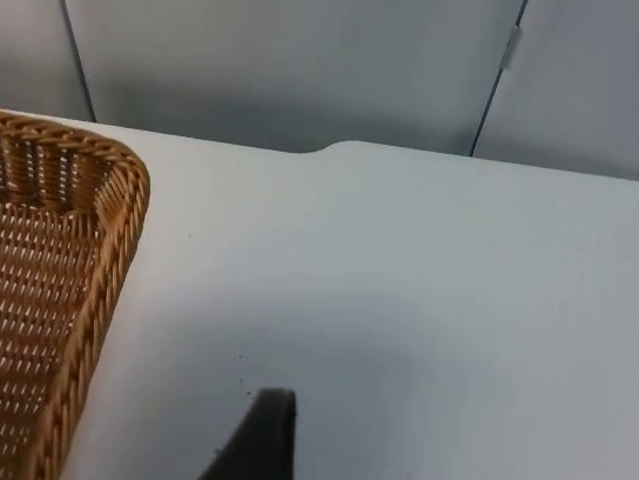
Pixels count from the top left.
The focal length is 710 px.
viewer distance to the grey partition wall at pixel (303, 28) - 648 mm
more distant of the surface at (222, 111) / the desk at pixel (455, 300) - The surface at (222, 111)
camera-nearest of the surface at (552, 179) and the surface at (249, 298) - The surface at (249, 298)
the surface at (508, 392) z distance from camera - 558 mm
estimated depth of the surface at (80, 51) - 704 mm
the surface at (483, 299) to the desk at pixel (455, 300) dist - 25 mm
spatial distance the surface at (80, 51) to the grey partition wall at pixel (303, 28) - 225 mm
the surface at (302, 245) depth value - 631 mm
